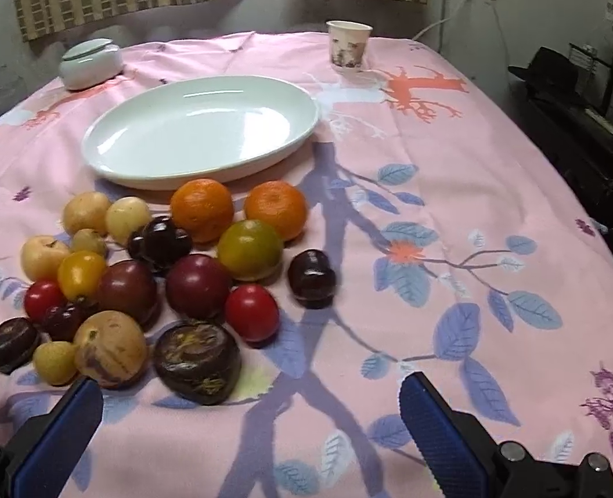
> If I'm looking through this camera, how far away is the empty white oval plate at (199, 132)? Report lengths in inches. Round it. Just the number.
15
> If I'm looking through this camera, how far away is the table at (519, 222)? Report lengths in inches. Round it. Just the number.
11
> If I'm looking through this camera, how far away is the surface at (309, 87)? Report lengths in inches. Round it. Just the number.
19
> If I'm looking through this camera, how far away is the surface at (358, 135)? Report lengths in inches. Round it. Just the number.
15
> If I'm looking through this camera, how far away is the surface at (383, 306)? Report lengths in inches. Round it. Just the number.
8
